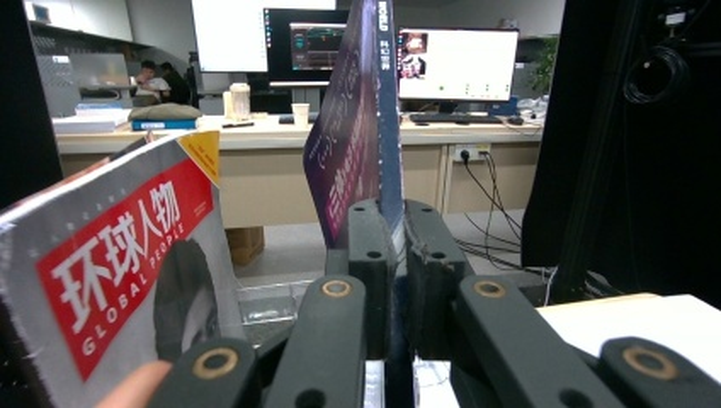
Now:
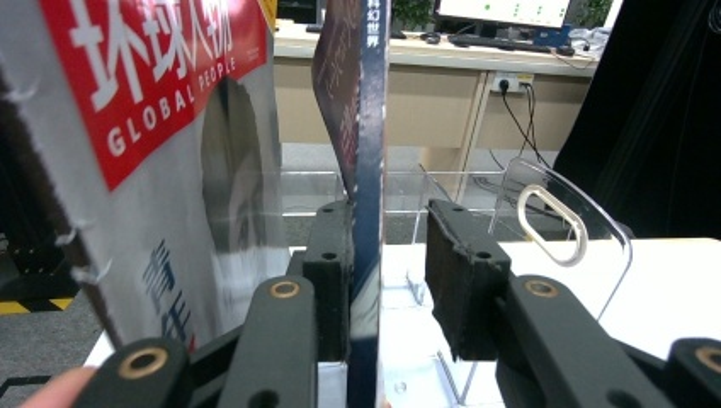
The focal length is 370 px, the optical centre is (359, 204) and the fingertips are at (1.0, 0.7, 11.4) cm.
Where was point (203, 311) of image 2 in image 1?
out of view
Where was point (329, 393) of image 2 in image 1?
out of view
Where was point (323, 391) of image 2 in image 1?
out of view
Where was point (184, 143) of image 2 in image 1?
[139, 316]
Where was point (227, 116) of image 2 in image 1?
[177, 270]
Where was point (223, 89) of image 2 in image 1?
[173, 252]
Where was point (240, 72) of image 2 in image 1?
[188, 230]
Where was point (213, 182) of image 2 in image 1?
[165, 331]
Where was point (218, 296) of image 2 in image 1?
out of view
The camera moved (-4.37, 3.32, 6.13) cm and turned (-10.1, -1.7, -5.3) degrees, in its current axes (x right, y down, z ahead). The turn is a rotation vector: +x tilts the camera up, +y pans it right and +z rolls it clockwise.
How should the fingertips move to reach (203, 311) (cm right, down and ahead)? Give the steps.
Match in image 1: out of view, so can't triangulate
Depth ≈ 13.2 cm
Right of the camera = (x - centre x) × depth / focal length = (203 - 359) × 13.2 / 370 = -5.6 cm
Down from the camera = (y - centre y) × depth / focal length = (311 - 204) × 13.2 / 370 = 3.8 cm
Offset = (right, down, depth) - fingertips = (-5.6, 3.8, 13.2) - (1.0, 0.7, 11.4) = (-6.6, 3.1, 1.8) cm
Is that point where the fingertips would close? no
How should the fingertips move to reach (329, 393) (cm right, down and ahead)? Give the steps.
Match in image 1: out of view, so can't triangulate
Depth ≈ 26.4 cm
Right of the camera = (x - centre x) × depth / focal length = (329 - 359) × 26.4 / 370 = -2.1 cm
Down from the camera = (y - centre y) × depth / focal length = (393 - 204) × 26.4 / 370 = 13.5 cm
Offset = (right, down, depth) - fingertips = (-2.1, 13.5, 26.4) - (1.0, 0.7, 11.4) = (-3.1, 12.8, 15.0) cm
Is that point where the fingertips would close? no
